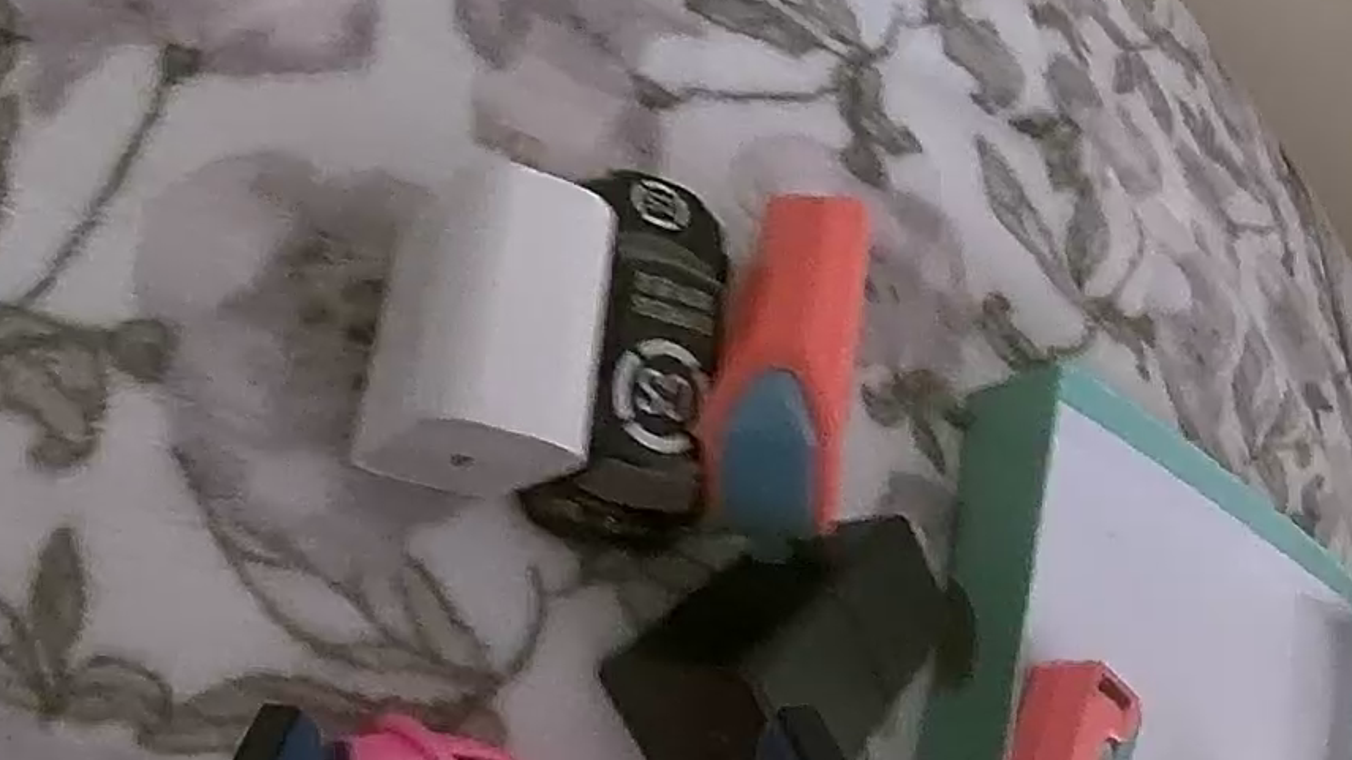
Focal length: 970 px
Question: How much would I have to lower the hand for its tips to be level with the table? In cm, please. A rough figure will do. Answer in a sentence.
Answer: The tool tip's height over the table is 4 cm.

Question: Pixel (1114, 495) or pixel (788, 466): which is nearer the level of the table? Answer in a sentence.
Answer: The one that's lower is pixel (1114, 495).

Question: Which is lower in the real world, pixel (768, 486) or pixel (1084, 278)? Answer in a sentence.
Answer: Of pixel (768, 486) and pixel (1084, 278), pixel (1084, 278) is lower.

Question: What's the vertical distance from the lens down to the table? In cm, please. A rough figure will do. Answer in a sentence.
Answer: The camera is 16 cm above the table.

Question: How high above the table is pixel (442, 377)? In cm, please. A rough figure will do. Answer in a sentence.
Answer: Measured up from the table, pixel (442, 377) is at 4 cm.

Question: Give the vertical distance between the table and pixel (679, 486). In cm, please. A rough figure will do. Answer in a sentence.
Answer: Pixel (679, 486) is 2 cm above the table.

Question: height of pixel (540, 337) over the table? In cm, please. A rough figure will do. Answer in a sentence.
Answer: Relative to the table, the height of pixel (540, 337) is 4 cm.

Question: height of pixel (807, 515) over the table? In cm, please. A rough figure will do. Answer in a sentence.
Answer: Relative to the table, the height of pixel (807, 515) is 3 cm.

